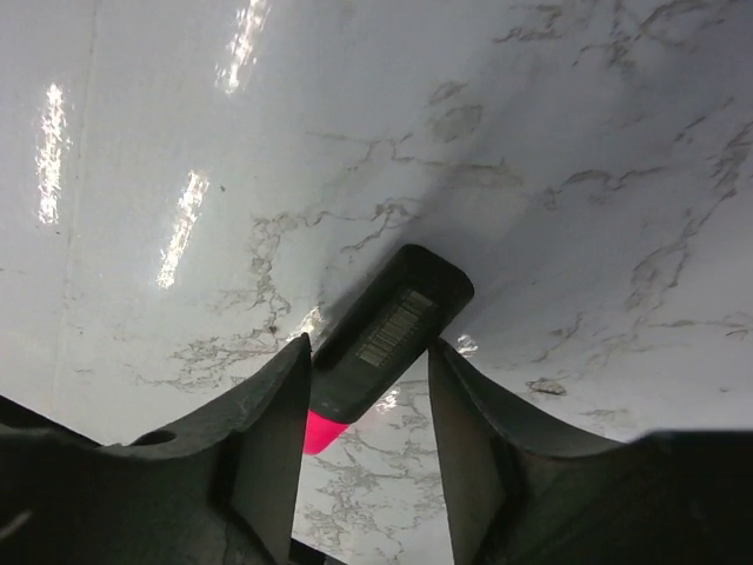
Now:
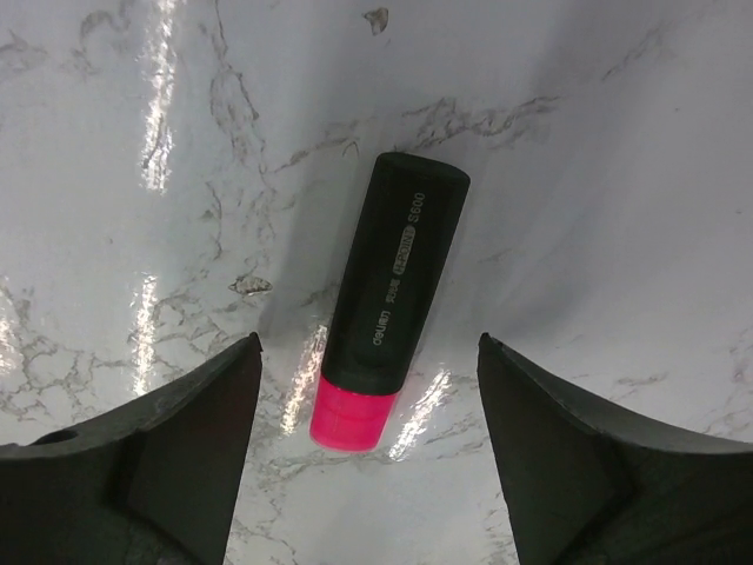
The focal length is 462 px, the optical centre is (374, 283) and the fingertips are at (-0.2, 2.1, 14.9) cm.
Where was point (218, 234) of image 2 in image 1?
[550, 348]
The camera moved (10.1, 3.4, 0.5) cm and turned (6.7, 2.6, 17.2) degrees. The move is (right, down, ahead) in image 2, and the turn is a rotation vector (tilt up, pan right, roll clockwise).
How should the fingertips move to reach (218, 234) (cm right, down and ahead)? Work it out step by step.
Match in image 1: (550, 348)
Lens distortion: small
With the camera's turn undone = (550, 348) rotated by (-6.7, -2.6, -17.2) degrees = (549, 349)
Disparity in x = 549 - 218 = 331 px
Pixels from centre = 549 - 374 = 175 px
Depth = (focal length * move right - pixels from centre * move ahead) / disparity = (462 * 10.1 - 175 * 0.5) / 331 = (4666.2 - 87.5) / 331 = 4578.7 / 331 = 13.8 cm
Right of the camera = (x - centre x) * depth / focal length = (218 - 374) * 13.8 / 462 = -4.7 cm
Down from the camera = (y - centre y) * depth / focal length = (234 - 283) * 13.8 / 462 = -1.5 cm
From the fingertips = (right, down, depth) - fingertips = (-4.7, -1.5, 13.8) - (-0.2, 2.1, 14.9) = (-4.5, -3.6, -1.1) cm
Is that point where the fingertips would close? no
